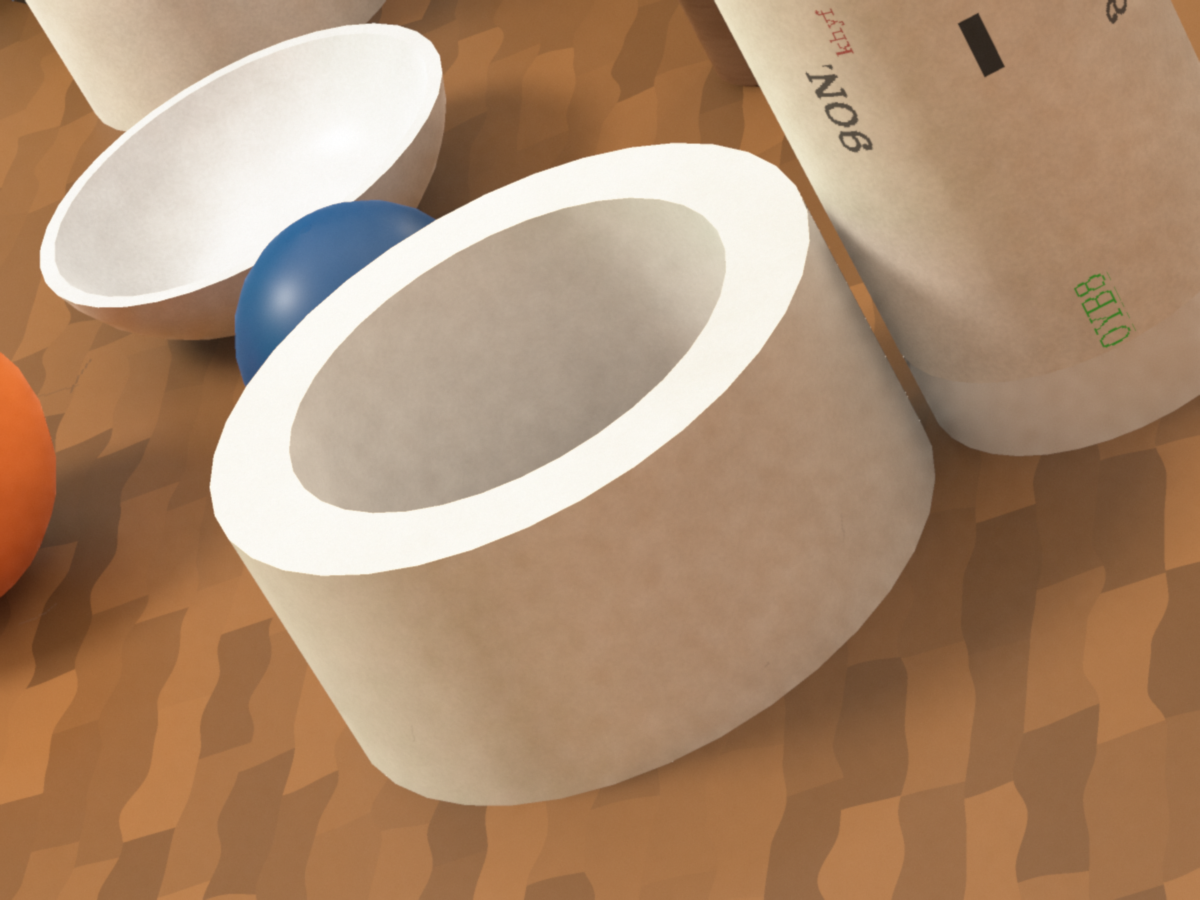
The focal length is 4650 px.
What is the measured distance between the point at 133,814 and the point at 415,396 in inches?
3.25

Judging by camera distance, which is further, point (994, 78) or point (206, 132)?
point (206, 132)

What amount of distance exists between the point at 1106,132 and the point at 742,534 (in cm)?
8.1

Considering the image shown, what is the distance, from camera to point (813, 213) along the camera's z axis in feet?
2.675

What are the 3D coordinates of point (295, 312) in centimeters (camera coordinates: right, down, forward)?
(-5.1, -2.3, 78.4)

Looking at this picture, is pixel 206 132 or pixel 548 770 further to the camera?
pixel 206 132

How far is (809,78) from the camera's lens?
69.1cm

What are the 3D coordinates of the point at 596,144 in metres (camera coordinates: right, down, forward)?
(-0.001, -0.057, 0.873)

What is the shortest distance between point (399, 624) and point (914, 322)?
0.094 m

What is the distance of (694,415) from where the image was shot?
68.3 centimetres

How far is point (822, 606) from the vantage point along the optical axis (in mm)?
704

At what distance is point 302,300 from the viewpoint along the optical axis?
2.573 ft

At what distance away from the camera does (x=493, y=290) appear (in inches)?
29.99

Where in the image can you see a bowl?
(243, 175)

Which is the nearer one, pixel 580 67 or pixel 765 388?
pixel 765 388

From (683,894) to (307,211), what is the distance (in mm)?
256

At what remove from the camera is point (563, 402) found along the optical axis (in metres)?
0.774

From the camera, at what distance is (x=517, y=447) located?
2.543ft
